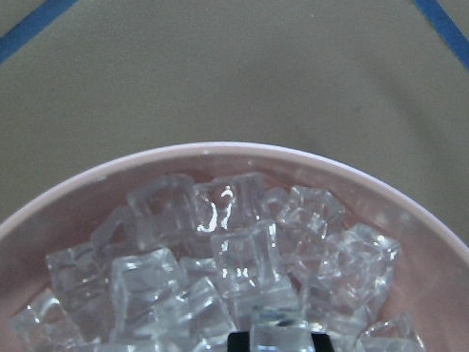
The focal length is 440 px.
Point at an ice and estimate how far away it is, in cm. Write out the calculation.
Pixel: (279, 330)
Edge pixels: (251, 330), (309, 330)
Size in pixels = 309 − 251 = 58 px
Physical size ≈ 2.0 cm
Depth = focal length × physical size / size in pixels = 440 × 2.0 / 58 = 15.2 cm
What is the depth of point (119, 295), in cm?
17.2
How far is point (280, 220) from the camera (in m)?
0.180
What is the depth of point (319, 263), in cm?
17.8
